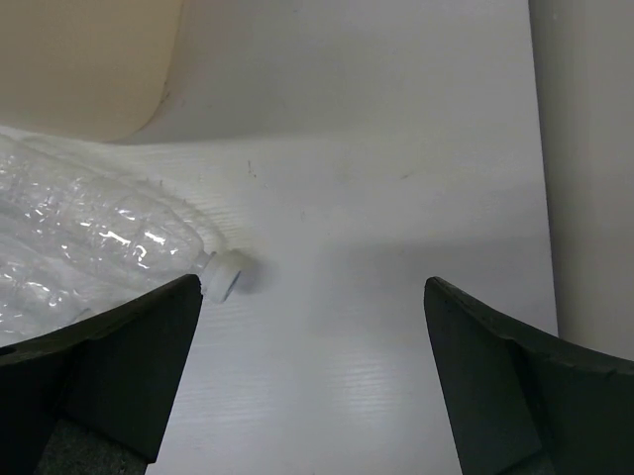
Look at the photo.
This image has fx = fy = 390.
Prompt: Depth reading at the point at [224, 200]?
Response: 0.305m

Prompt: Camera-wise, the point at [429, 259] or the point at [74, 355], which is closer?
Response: the point at [74, 355]

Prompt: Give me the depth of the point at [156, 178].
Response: 0.303m

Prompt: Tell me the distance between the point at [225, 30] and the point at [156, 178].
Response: 0.129m

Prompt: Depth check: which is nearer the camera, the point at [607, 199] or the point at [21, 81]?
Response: the point at [21, 81]

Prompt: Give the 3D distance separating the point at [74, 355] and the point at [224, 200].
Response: 0.236m

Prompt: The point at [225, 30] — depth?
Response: 0.303m

